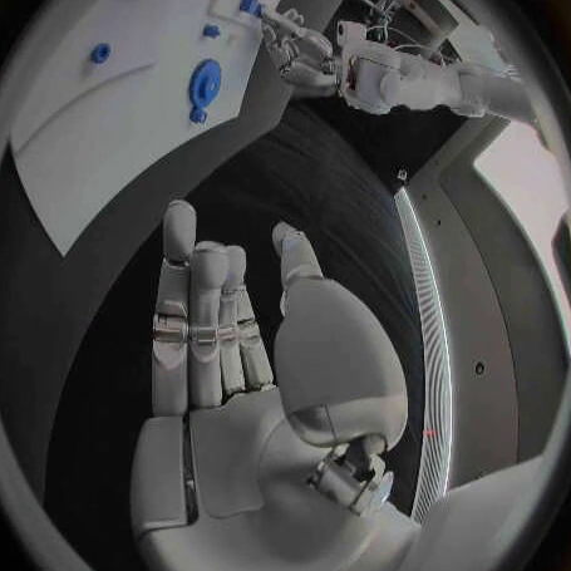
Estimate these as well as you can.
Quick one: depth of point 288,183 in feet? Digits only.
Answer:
3.4
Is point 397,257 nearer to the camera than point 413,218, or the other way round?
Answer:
point 397,257
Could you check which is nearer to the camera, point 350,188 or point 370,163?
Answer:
point 350,188
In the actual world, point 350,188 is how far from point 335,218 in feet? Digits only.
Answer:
2.1
